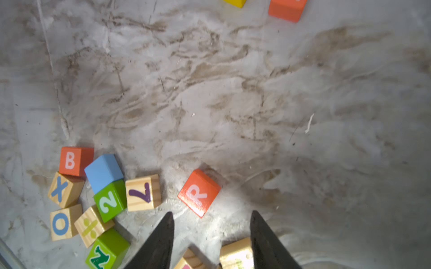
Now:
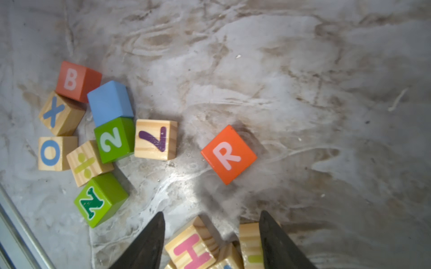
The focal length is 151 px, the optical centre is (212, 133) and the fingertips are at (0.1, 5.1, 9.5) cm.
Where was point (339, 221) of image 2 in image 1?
[294, 225]
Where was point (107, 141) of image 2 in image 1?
[105, 204]
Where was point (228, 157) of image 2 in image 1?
[198, 196]
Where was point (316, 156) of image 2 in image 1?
[265, 177]
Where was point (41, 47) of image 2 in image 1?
[43, 136]
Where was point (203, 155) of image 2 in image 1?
[180, 198]
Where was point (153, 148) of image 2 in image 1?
[141, 202]
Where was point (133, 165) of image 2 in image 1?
[130, 217]
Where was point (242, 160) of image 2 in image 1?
[208, 196]
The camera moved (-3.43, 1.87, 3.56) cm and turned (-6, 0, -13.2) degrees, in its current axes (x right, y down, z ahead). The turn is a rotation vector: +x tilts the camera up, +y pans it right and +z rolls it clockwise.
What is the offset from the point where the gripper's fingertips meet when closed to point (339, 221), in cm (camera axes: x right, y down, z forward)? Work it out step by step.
Match in image 1: (294, 225)
Lens distortion: small
Corrected for the turn = (294, 225) rotated by (6, 0, 13.2) degrees = (269, 220)
Disparity in x = 269 − 339 = -70 px
Pixels from centre = 269 − 212 = 57 px
Depth = (focal length × move right − pixels from centre × move ahead) ÷ disparity = (151 × (-3.43) − 57 × 3.56) ÷ (-70) = (-517.93 − 202.92) ÷ (-70) = -720.85 ÷ (-70) = 10.3 cm
Right of the camera ≈ 8.7 cm
Down from the camera ≈ 5.6 cm
From the fingertips = (right, down, depth) − fingertips = (8.7, 5.6, 10.3) − (0.1, 5.1, 9.5) = (8.6, 0.5, 0.8) cm
If I closed now, would that point be between the fingertips? no
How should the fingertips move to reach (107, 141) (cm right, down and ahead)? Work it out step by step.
Match in image 1: (105, 204)
Lens distortion: small, but non-square pixels can throw off triangulation
Depth ≈ 12.7 cm
Right of the camera = (x − centre x) × depth ÷ focal length = (107 − 212) × 12.7 ÷ 151 = -8.8 cm
Down from the camera = (y − centre y) × depth ÷ focal length = (141 − 133) × 12.7 ÷ 151 = 0.7 cm
From the fingertips = (right, down, depth) − fingertips = (-8.8, 0.7, 12.7) − (0.1, 5.1, 9.5) = (-8.9, -4.4, 3.2) cm
If I closed now, would that point be between the fingertips? no
